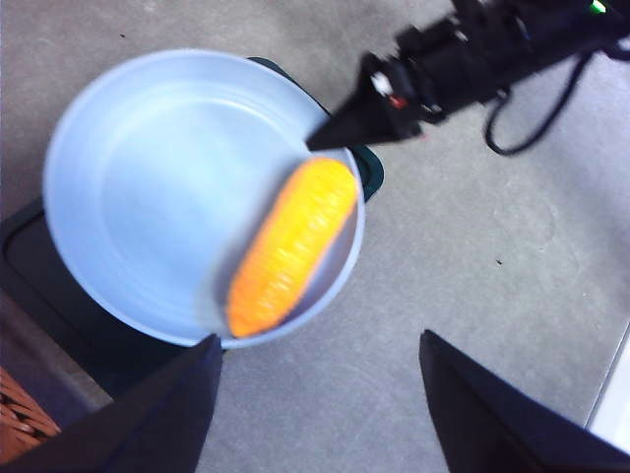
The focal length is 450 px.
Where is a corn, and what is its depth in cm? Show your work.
Pixel: (290, 247)
Endpoints: (236, 336), (340, 163)
Apparent span = √((340 − 236)² + (336 − 163)²) = 202 px
Actual span ≈ 12.9 cm
Depth = focal length × actual span / apparent span = 450 × 12.9 / 202 = 28.7 cm
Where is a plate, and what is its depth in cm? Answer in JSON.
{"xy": [149, 197], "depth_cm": 29.6}
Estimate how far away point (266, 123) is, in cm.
31.9
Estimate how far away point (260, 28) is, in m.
0.430
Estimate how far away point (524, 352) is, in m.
0.372
